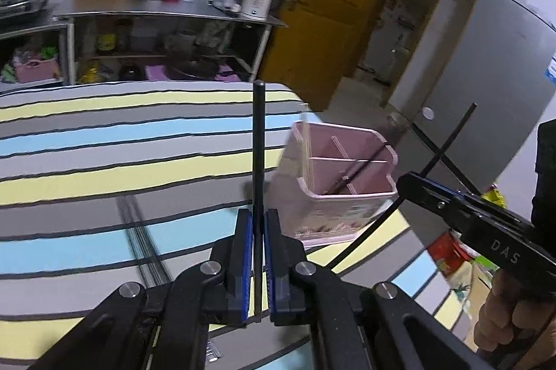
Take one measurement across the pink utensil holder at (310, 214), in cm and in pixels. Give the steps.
True size ≈ 17.7 cm
Opposite edges: (311, 245), (356, 127)
Size in pixels = √((356 - 311)² + (245 - 127)²) = 126 px
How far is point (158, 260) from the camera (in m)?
0.268
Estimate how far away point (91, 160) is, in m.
0.341
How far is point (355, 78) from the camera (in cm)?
342.5
